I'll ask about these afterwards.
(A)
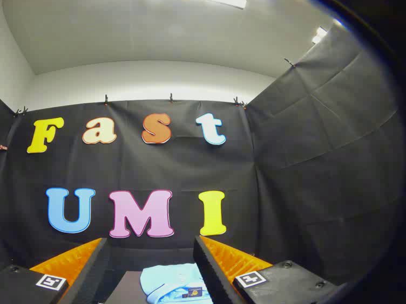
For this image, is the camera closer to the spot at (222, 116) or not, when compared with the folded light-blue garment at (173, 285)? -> no
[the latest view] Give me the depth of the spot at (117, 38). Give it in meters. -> 1.485 m
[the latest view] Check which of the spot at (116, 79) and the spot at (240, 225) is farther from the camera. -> the spot at (116, 79)
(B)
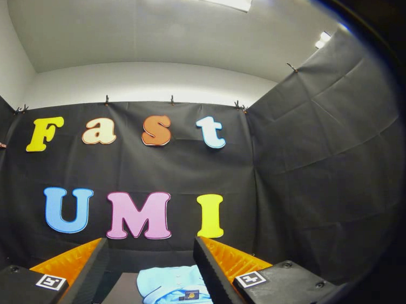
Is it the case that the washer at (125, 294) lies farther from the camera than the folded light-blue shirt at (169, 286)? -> no
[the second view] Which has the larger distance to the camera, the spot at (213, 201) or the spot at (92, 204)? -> the spot at (213, 201)
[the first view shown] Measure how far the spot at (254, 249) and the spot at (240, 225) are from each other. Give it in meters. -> 0.215 m
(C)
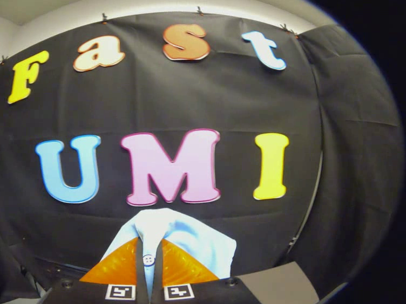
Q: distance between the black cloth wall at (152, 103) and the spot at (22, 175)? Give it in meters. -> 0.718 m
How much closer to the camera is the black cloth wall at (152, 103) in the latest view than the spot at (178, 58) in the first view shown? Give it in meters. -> 1.427 m
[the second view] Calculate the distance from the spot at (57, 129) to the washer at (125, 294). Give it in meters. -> 1.217 m
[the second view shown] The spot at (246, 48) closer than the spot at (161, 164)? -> no
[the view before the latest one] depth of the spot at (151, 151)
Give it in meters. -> 1.035 m
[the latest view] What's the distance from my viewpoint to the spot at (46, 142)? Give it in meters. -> 0.517 m
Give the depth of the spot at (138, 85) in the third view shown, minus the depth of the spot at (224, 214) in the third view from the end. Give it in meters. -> -0.365 m
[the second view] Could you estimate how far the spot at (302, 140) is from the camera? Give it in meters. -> 0.900 m
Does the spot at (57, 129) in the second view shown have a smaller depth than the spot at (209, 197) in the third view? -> no
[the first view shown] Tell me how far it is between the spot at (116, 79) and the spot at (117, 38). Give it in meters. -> 0.649 m
